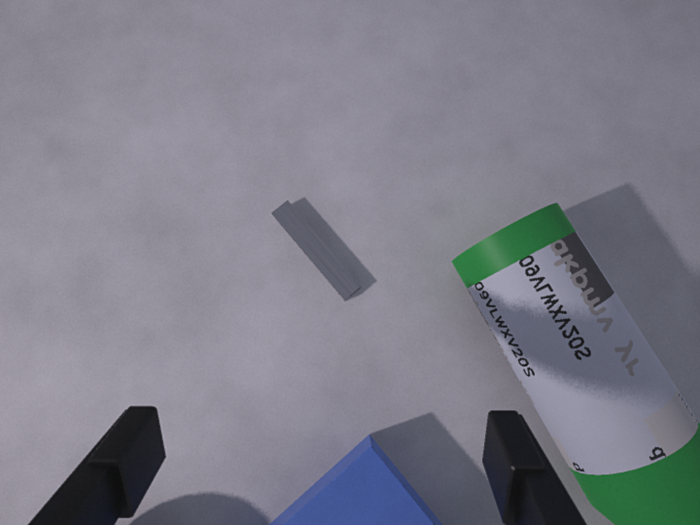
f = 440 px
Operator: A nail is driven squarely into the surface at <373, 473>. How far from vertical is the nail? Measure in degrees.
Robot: Approx. 0°
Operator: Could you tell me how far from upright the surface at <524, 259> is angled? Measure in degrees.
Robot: Approx. 72°
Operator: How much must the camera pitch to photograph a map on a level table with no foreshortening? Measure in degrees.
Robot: Approx. 12°
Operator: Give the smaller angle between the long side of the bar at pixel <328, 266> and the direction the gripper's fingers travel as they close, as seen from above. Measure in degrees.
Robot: Approx. 49°
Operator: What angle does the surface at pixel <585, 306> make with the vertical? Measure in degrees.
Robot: Approx. 85°
